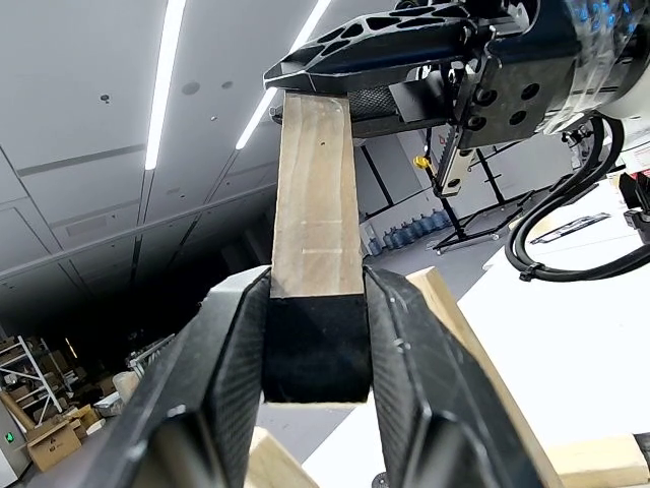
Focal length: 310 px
The 3D distance between the spot at (384, 27) and the spot at (302, 193) comes to 3.1 inches.
Depth-wise, of the spot at (295, 319) and the spot at (631, 367), the nearer is the spot at (295, 319).
When the spot at (274, 313) and the spot at (302, 193) are compared by camera distance, the farther is the spot at (302, 193).
The scene depth at the spot at (301, 88) is 5.0 inches.
The spot at (284, 138) sits 4.8 inches from the camera.
The direct distance between the spot at (631, 367) and the spot at (295, 319) works out to 18.6 inches.
The spot at (384, 27) is at a depth of 4.9 inches.
